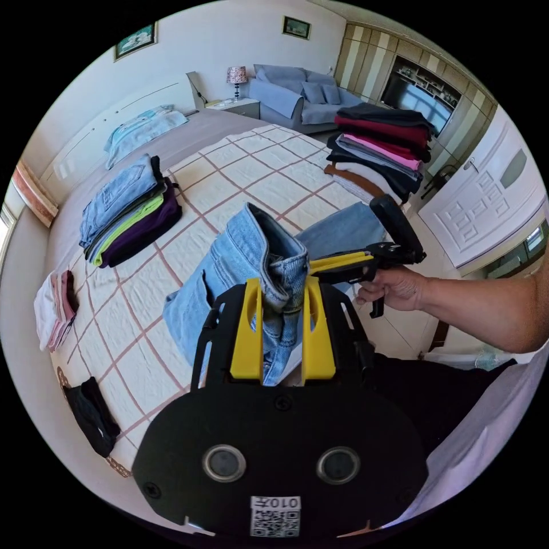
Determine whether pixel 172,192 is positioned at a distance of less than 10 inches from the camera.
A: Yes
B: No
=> B: No
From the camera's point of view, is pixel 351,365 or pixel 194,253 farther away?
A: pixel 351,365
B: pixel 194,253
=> B: pixel 194,253
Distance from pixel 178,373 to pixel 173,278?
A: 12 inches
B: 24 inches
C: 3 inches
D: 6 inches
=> A: 12 inches
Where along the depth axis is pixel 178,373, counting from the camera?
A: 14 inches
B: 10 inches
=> A: 14 inches
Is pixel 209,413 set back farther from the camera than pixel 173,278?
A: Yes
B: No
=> B: No
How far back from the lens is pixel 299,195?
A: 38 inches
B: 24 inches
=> B: 24 inches
